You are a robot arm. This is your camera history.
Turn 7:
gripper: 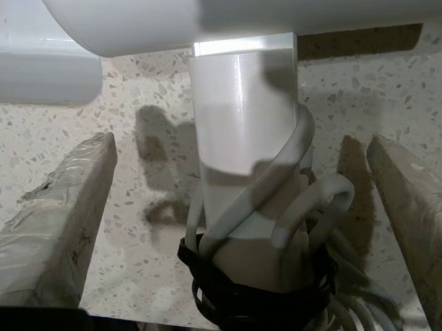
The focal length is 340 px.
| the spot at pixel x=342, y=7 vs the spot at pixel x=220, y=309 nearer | The spot at pixel x=342, y=7. |
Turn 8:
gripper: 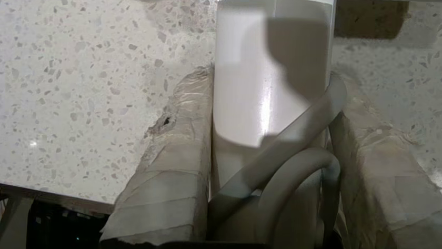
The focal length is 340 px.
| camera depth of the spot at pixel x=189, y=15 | 179 millimetres. |
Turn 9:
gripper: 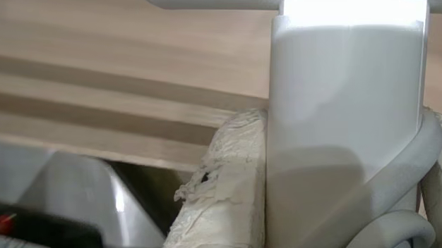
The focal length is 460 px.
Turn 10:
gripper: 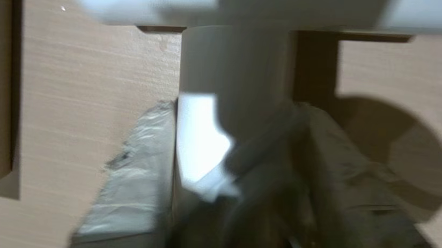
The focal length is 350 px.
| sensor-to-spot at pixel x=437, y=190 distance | 170 millimetres. |
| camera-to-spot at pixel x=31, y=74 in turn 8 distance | 205 millimetres. |
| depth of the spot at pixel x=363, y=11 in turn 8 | 167 millimetres. |
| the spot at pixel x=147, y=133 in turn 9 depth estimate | 399 millimetres. |
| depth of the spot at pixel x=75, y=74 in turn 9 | 542 millimetres. |
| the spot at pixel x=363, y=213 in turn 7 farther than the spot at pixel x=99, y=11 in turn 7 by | 73 millimetres. |
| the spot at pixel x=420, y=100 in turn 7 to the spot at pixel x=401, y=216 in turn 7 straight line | 66 millimetres. |
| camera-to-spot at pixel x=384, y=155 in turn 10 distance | 168 millimetres. |
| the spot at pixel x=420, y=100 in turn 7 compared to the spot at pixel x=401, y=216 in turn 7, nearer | The spot at pixel x=401, y=216 in turn 7. |
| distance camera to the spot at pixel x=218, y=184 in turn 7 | 115 millimetres. |
